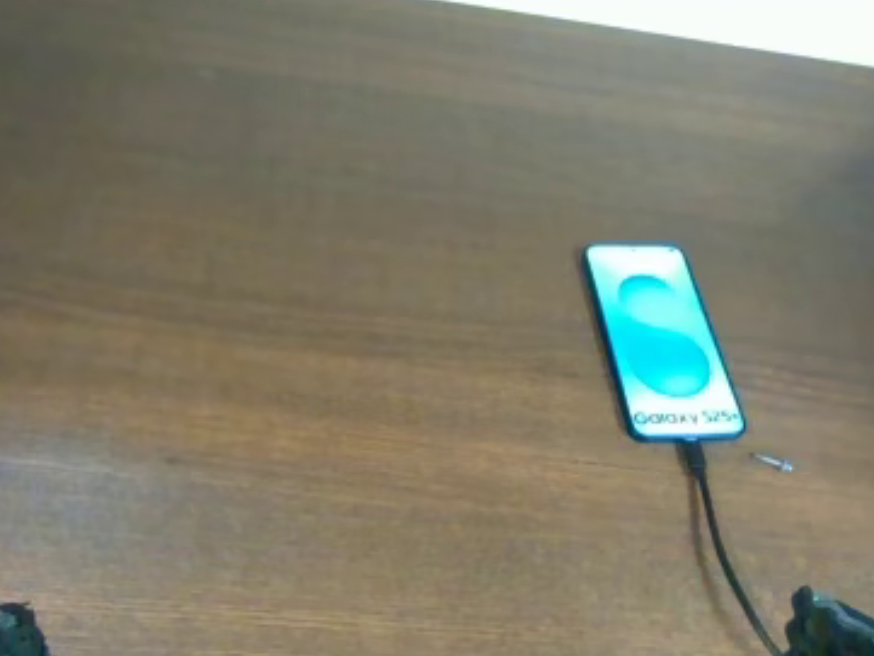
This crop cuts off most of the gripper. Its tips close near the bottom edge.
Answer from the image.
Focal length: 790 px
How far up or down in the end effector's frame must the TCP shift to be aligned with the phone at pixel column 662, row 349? It's 0.143 m down.
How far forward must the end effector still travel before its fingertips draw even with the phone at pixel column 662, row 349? Close to 0.394 m.
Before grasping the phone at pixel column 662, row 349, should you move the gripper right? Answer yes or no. Yes.
